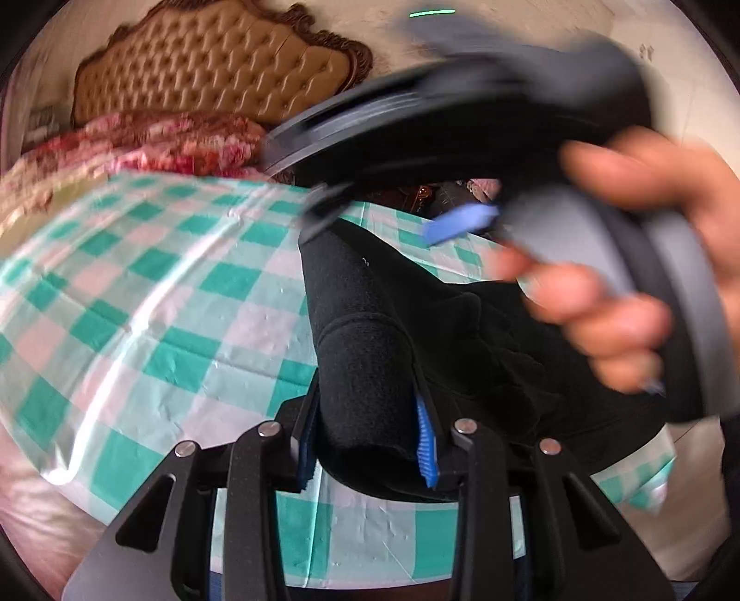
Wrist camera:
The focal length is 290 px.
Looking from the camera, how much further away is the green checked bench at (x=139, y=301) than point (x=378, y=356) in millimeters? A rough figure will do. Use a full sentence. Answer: Relative to point (x=378, y=356), the green checked bench at (x=139, y=301) is further back by 128 millimeters.
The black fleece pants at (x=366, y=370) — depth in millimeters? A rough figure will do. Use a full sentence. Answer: The picture puts the black fleece pants at (x=366, y=370) at a depth of 96 millimeters.
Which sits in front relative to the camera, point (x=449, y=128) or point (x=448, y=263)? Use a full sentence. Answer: Measured from the camera, the closer of point (x=449, y=128) and point (x=448, y=263) is point (x=449, y=128).
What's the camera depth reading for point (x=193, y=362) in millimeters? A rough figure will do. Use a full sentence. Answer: The camera is separated from point (x=193, y=362) by 203 millimeters.
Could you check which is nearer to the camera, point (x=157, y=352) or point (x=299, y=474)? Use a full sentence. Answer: Of point (x=157, y=352) and point (x=299, y=474), nearest the camera position is point (x=299, y=474).
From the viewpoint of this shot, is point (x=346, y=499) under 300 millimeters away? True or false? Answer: true
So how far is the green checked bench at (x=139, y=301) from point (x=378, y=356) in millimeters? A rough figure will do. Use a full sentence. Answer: From the green checked bench at (x=139, y=301) to point (x=378, y=356) it is 276 millimeters.
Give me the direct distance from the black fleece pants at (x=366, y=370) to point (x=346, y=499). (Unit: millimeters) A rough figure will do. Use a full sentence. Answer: distance from the black fleece pants at (x=366, y=370) to point (x=346, y=499) is roughly 126 millimeters
